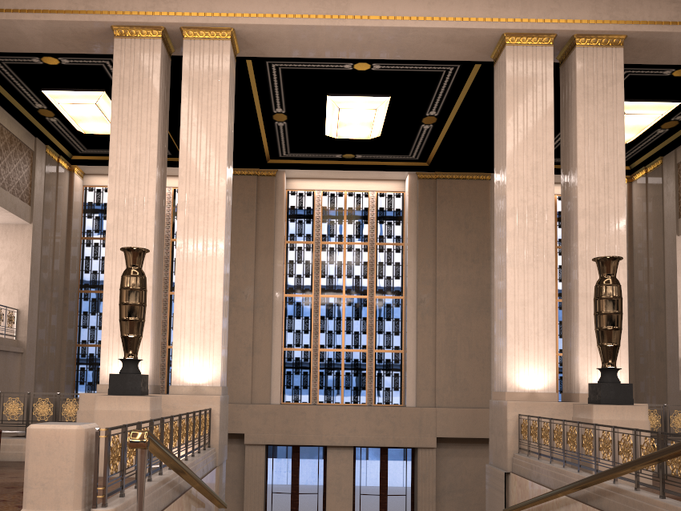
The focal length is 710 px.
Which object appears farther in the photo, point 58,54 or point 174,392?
point 58,54

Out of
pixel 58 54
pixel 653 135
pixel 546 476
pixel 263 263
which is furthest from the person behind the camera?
pixel 263 263

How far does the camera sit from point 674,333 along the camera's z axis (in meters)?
15.2

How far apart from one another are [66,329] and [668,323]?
44.7 ft

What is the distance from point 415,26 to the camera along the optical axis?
10.7 meters

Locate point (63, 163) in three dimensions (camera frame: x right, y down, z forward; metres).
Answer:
(-6.54, -2.16, 16.77)

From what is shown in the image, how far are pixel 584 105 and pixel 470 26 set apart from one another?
2.03 metres

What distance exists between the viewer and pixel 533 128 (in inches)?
421

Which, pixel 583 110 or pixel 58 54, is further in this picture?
pixel 58 54

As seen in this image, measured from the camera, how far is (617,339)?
8.75 m

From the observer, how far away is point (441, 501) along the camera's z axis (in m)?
16.4

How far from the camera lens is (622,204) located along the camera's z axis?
10518 millimetres

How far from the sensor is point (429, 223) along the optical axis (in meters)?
17.3

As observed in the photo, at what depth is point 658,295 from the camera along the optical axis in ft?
52.4

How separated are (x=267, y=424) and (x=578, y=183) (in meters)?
8.89

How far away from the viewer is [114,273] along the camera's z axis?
1005 centimetres

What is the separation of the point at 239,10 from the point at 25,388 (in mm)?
8924

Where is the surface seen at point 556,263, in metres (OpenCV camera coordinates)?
(5.37, 0.21, 17.87)

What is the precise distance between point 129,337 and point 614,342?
5.96m

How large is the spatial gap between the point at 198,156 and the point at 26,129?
21.0ft

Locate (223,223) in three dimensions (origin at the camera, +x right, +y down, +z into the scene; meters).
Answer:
(-1.69, -0.46, 10.25)

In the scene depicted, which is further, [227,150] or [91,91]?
[91,91]

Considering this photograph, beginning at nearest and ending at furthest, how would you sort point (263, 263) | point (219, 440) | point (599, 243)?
point (219, 440) < point (599, 243) < point (263, 263)
